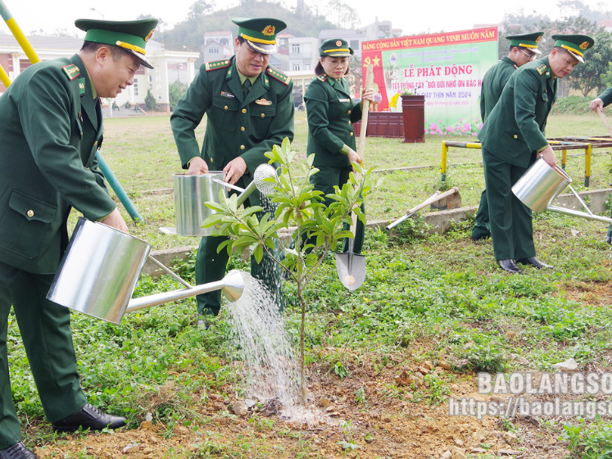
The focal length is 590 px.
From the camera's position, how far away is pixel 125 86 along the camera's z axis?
7.93 ft

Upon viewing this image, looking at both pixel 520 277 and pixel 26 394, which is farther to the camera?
pixel 520 277

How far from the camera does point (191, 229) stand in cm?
319

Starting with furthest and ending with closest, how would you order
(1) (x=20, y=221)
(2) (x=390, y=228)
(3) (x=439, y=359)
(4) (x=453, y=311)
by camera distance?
1. (2) (x=390, y=228)
2. (4) (x=453, y=311)
3. (3) (x=439, y=359)
4. (1) (x=20, y=221)

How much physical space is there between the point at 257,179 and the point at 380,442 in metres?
1.24

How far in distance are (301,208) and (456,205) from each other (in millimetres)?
4467

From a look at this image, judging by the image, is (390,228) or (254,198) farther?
(390,228)

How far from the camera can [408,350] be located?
3.30m

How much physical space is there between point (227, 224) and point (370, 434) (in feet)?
3.62

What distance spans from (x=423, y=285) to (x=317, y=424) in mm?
1895

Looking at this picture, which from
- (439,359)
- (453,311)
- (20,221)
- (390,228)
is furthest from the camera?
(390,228)

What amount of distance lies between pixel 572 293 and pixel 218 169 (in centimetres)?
270

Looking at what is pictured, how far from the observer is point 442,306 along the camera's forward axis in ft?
12.7

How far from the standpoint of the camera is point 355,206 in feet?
8.99

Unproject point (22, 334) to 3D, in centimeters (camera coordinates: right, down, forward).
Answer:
(-118, 43, 242)

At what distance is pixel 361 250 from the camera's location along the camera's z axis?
4.97 metres

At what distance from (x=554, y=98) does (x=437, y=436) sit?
3.40 metres

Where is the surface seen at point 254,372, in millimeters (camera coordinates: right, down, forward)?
(-275, 760, 3128)

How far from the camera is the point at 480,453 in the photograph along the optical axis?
7.77 feet

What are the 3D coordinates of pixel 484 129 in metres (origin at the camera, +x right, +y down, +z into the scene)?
(1.53, -0.86, 5.09)

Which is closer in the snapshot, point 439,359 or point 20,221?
point 20,221

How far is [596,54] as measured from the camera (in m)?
24.8

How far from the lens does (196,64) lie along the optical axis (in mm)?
73681
